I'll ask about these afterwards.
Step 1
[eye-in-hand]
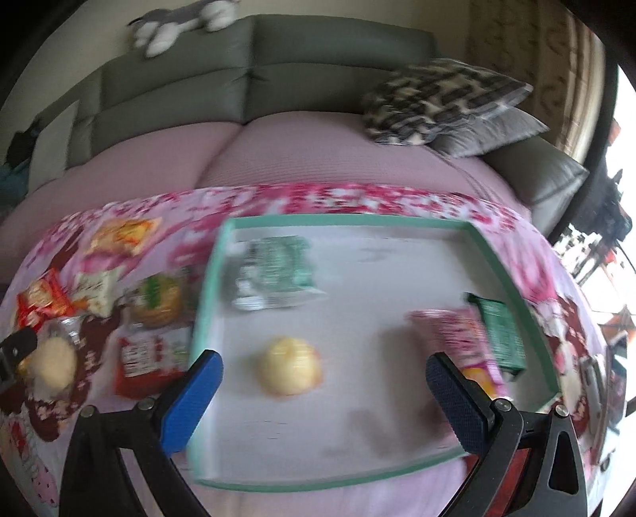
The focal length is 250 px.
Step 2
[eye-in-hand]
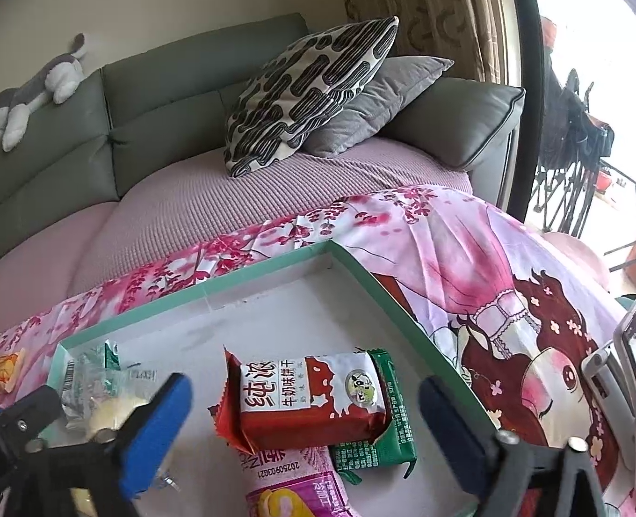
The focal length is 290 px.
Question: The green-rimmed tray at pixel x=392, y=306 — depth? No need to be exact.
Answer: 20 centimetres.

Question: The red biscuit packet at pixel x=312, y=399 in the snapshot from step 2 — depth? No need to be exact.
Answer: 11 centimetres.

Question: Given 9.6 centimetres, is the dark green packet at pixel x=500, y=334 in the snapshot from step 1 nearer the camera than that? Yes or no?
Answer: No.

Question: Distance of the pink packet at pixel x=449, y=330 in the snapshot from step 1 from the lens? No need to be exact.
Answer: 16 centimetres.

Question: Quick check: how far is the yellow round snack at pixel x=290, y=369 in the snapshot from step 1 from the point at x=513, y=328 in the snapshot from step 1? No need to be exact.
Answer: 20 centimetres.

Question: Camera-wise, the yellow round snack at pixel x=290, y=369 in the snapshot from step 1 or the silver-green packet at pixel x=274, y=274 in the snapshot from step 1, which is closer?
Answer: The yellow round snack.

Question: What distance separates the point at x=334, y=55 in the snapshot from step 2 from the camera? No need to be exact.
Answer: 41 centimetres.

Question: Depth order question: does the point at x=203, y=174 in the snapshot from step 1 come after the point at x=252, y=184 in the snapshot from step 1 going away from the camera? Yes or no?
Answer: Yes.

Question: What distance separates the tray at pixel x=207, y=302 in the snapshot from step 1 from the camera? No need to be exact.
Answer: 17 centimetres.

